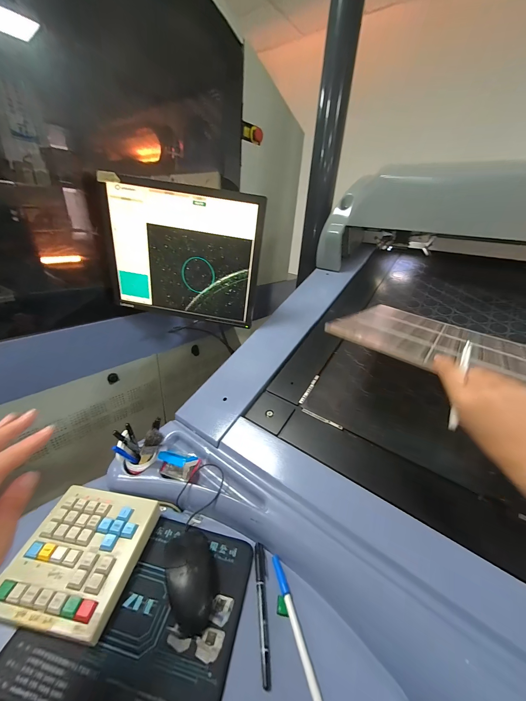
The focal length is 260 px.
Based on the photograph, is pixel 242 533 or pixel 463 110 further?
pixel 463 110

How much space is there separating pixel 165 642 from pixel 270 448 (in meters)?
0.277

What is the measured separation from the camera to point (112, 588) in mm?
339

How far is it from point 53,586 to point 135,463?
17.7 centimetres

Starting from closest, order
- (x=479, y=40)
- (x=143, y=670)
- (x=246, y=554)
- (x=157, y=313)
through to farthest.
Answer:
(x=143, y=670) → (x=246, y=554) → (x=157, y=313) → (x=479, y=40)

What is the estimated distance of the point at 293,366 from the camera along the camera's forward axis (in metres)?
0.593

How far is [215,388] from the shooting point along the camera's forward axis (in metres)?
0.578

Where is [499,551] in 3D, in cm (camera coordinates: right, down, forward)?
(30.3, 25.8, 33.8)

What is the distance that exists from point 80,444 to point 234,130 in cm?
116.1

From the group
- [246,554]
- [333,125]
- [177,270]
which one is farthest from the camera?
[333,125]

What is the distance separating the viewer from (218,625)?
0.331 meters

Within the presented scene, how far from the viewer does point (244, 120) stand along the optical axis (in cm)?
84.4

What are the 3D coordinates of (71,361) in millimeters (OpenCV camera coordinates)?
(-535, 31, 739)

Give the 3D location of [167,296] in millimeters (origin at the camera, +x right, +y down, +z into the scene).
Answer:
(-251, -143, 697)

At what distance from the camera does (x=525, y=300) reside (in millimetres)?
617

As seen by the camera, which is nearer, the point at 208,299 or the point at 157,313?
the point at 208,299

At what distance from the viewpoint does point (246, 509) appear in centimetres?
41.8

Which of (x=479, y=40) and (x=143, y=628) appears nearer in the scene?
(x=143, y=628)

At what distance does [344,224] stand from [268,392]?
0.528 meters

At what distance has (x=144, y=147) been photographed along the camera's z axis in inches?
67.07

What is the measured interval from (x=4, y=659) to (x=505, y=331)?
0.940 m

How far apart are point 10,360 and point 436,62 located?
2201 mm

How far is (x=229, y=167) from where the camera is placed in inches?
36.45
